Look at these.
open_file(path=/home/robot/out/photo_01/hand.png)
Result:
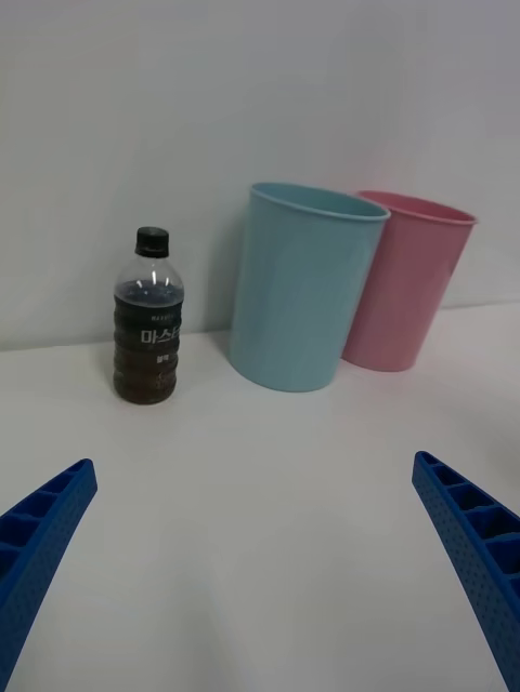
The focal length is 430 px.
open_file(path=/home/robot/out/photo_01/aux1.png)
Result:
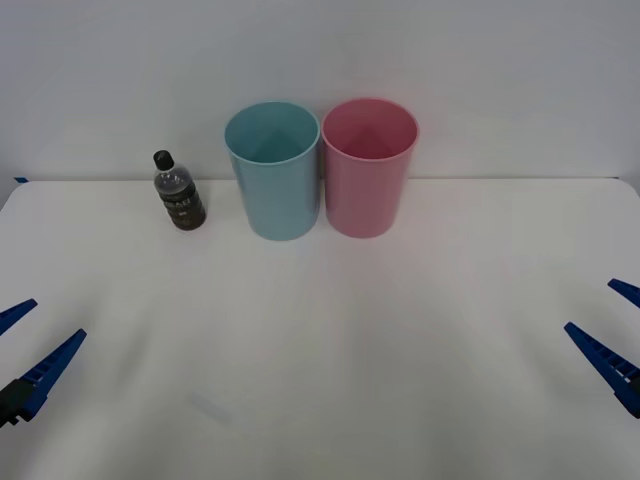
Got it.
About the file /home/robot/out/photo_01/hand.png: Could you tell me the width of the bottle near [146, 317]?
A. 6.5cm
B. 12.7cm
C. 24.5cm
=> A
